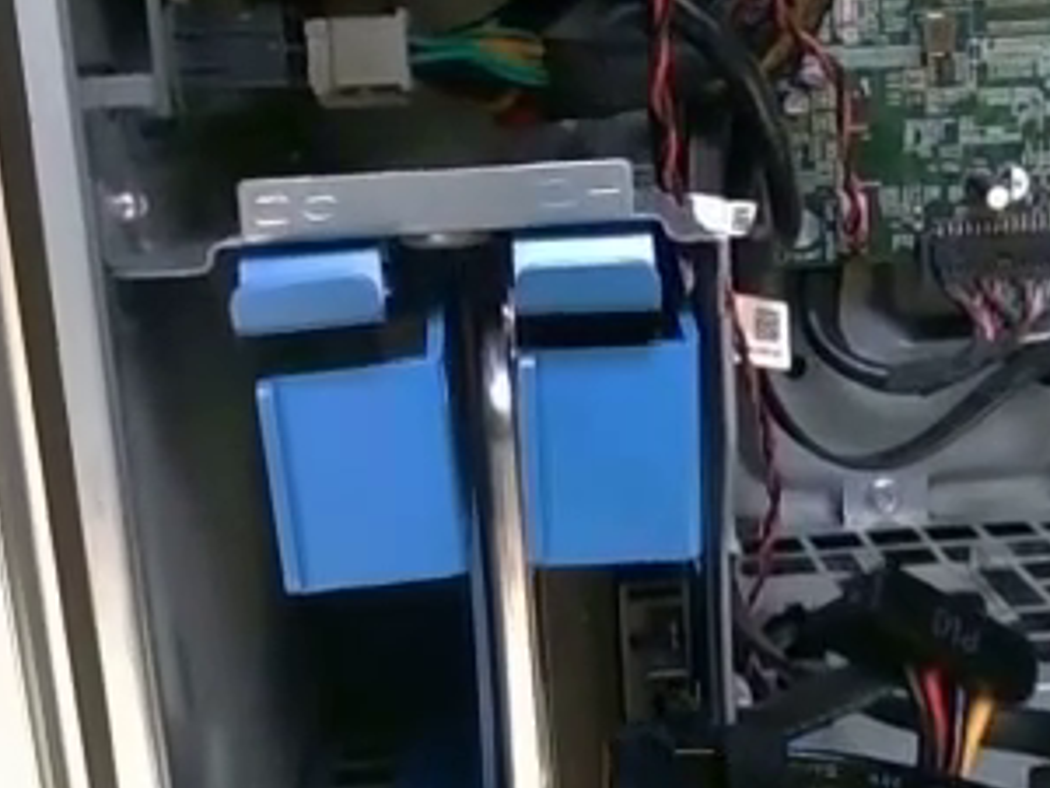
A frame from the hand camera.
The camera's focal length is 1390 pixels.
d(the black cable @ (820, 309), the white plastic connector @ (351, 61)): 131 mm.
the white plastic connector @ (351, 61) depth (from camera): 204 mm.
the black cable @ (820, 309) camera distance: 299 mm.
